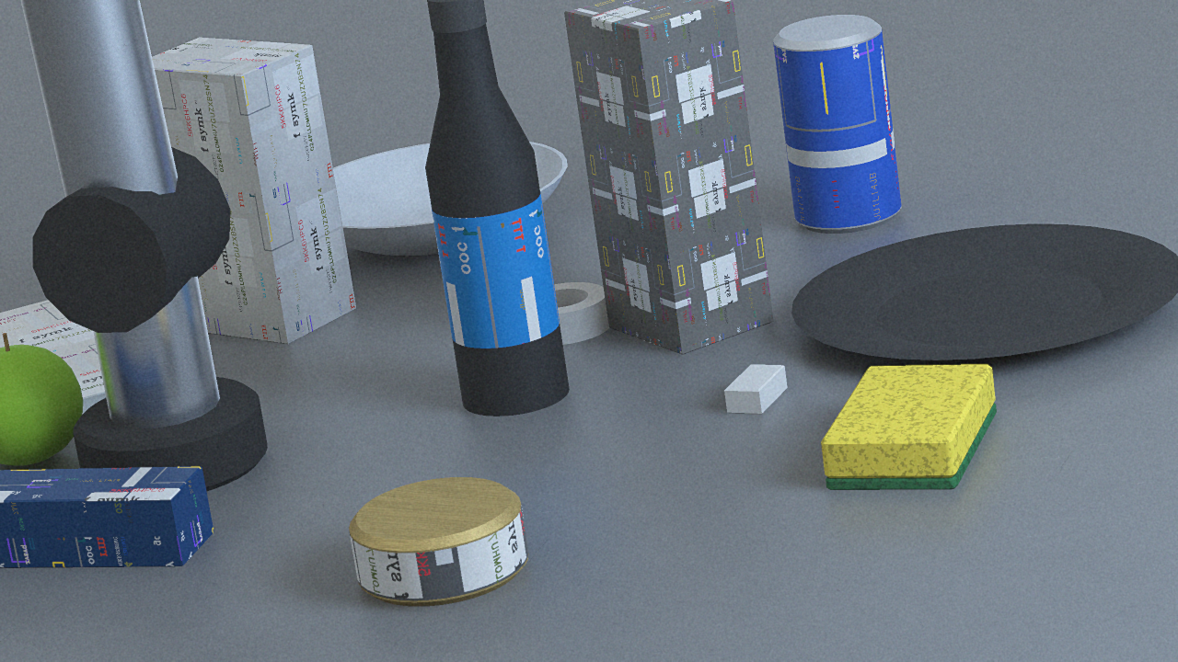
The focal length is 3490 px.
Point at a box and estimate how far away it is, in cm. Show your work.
Position in the image: (670, 169)
Endpoints: (589, 184), (753, 163)
Apparent size = sqrt((753 - 589)^2 + (184 - 163)^2) = 165 px
Real size ≈ 9.6 cm
Depth = focal length * real size / apparent size = 3490 * 9.6 / 165 = 203.1 cm
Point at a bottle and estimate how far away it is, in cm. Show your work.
Position in the image: (490, 229)
Endpoints: (433, 213), (540, 197)
Apparent size = sqrt((540 - 433)^2 + (213 - 197)^2) = 108 px
Real size ≈ 5.9 cm
Depth = focal length * real size / apparent size = 3490 * 5.9 / 108 = 190.7 cm
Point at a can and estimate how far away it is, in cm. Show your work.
Position in the image: (439, 542)
Endpoints: (353, 556), (524, 527)
Apparent size = sqrt((524 - 353)^2 + (556 - 527)^2) = 173 px
Real size ≈ 8.4 cm
Depth = focal length * real size / apparent size = 3490 * 8.4 / 173 = 169.5 cm
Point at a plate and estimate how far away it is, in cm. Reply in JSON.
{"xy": [987, 291], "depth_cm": 198.1}
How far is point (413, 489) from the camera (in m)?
1.730
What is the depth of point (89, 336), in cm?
210.5
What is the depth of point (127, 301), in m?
1.826
